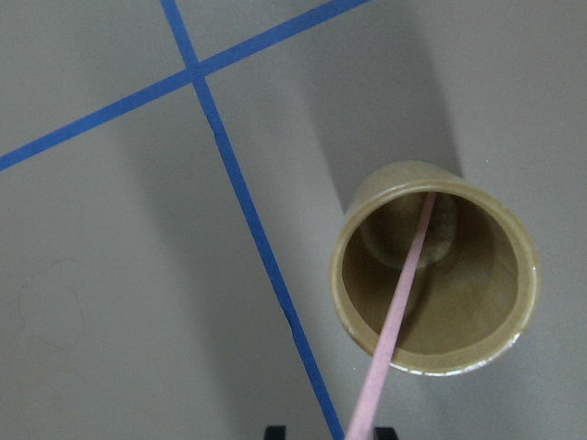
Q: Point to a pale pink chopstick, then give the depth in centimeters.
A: (404, 293), 19.5 cm
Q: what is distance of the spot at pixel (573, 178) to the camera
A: 26.6 cm
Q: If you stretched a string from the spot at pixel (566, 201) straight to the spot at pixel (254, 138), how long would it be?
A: 20.7 cm
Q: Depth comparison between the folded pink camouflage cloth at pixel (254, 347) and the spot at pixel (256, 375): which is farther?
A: I can't tell, because I don't see any folded pink camouflage cloth.
